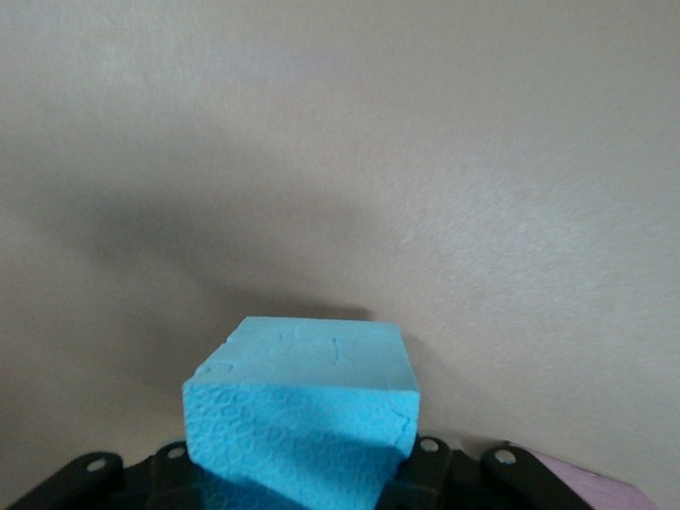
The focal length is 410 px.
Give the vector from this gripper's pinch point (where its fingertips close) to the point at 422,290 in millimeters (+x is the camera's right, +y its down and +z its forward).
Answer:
(45, -45, 15)

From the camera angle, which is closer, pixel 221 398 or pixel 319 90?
pixel 221 398

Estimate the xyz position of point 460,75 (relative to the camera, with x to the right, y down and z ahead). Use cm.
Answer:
(4.9, -7.5, 17.1)

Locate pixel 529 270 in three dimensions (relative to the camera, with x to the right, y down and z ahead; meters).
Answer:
(0.081, 0.006, 0.177)

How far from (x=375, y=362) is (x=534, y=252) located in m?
0.10

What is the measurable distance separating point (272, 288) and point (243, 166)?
0.05 metres

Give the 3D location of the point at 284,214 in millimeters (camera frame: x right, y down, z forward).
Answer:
(-25, -18, 176)

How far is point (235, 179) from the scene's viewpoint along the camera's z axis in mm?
175

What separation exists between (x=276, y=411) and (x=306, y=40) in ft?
0.48

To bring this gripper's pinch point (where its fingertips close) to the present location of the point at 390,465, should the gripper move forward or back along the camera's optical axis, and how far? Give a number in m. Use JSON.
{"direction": "back", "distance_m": 0.058}

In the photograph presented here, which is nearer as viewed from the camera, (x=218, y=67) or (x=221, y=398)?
(x=221, y=398)

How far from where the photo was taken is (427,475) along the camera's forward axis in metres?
0.10

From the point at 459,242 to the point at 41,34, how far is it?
0.644ft

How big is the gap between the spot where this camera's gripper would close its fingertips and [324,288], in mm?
49

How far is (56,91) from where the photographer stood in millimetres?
173

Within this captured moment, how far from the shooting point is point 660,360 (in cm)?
18.0

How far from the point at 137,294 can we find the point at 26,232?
5.6 centimetres

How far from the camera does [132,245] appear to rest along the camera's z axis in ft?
0.58

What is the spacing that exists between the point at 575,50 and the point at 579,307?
0.356ft

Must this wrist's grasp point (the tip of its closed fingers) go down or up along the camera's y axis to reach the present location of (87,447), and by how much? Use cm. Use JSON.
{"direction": "down", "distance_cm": 2.8}

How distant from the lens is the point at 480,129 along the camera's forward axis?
0.565 feet

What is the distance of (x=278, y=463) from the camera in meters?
0.10

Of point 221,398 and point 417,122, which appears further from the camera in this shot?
point 417,122

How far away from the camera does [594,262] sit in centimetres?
17.6

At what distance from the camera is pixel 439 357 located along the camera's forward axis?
0.594 ft
